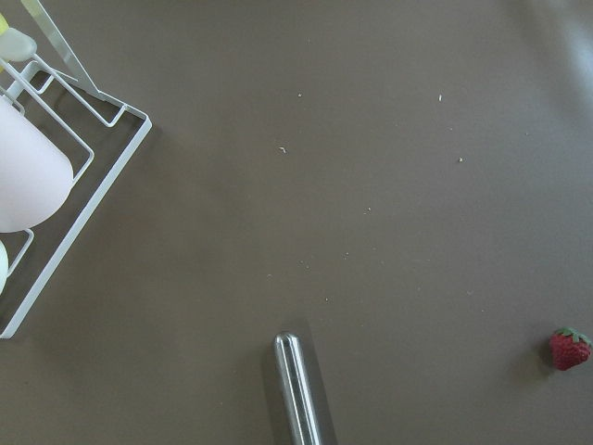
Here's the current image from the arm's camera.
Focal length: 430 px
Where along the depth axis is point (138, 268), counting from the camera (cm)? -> Around 37.9 cm.
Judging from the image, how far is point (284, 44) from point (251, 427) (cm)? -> Around 37.0 cm.
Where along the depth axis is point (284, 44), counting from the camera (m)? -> Around 0.455 m.
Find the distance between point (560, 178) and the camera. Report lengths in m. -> Around 0.434 m.
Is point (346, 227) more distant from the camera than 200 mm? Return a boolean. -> True
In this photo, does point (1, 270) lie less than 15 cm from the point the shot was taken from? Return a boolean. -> False
